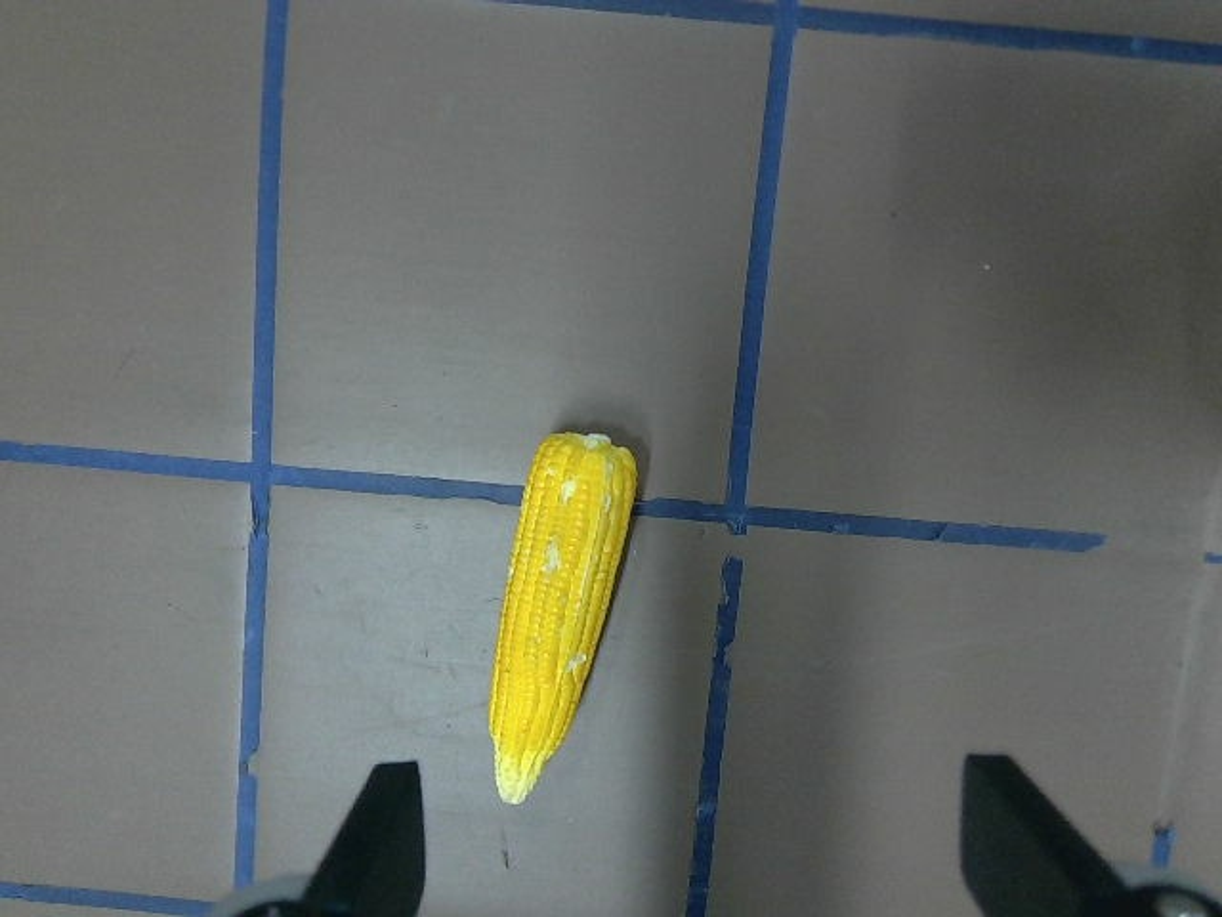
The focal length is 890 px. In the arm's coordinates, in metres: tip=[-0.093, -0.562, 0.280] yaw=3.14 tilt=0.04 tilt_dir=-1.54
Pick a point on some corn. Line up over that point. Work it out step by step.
Corn: at (579, 495)
Spot straight below the gripper: (646, 536)
Offset right in the image ~ -0.030 m
Offset up in the image ~ 0.027 m
Image right, in the arm's axes = (cos(yaw), sin(yaw)) = (cos(3.14), sin(3.14)) = (-1.000, 0.002)
Image up, in the arm's axes = (-sin(yaw), cos(yaw)) = (-0.002, -1.000)
Move = offset right * image right + offset up * image up = -0.030 * (-1.000, 0.002) + 0.027 * (-0.002, -1.000) = (0.030, -0.027) m
Goal = tip + move = (-0.093, -0.562) + (0.030, -0.027) = (-0.063, -0.589) m
Length of the move = sqrt(0.030**2 + (-0.027)**2) = 0.040 m
Already lined up (within 0.02 m)? 0.040 >= 0.02, so no
